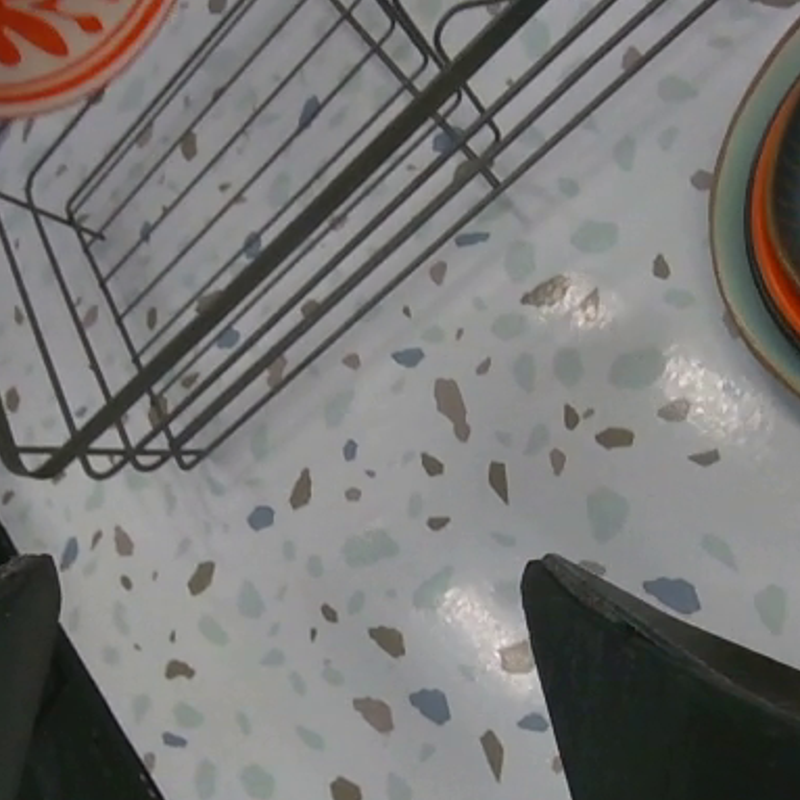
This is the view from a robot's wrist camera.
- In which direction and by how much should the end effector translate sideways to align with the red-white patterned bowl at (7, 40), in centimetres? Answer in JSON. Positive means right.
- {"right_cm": -5.7}
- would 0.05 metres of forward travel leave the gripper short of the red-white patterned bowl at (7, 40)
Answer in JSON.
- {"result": true}
